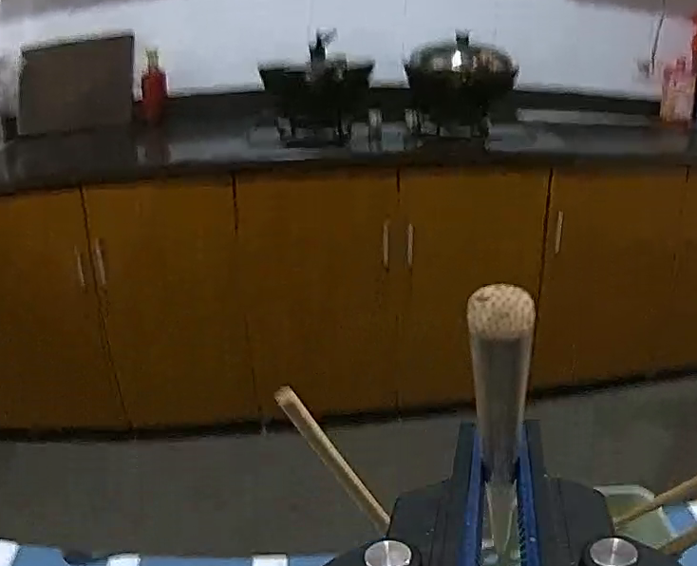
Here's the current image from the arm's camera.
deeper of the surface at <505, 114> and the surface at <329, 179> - The surface at <505, 114>
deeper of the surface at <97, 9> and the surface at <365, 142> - The surface at <97, 9>
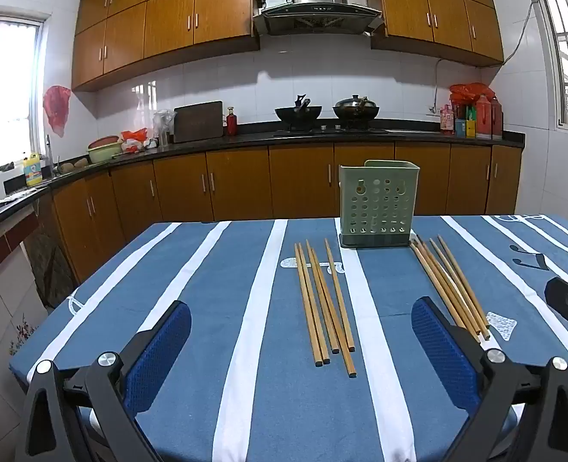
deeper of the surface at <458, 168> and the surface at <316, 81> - The surface at <316, 81>
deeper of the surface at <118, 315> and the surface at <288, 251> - The surface at <288, 251>
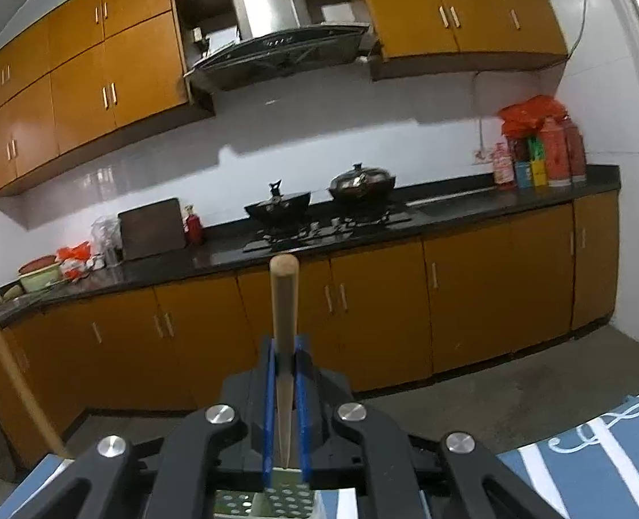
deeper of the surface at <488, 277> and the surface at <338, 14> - The surface at <338, 14>
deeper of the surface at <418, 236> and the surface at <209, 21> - The surface at <209, 21>
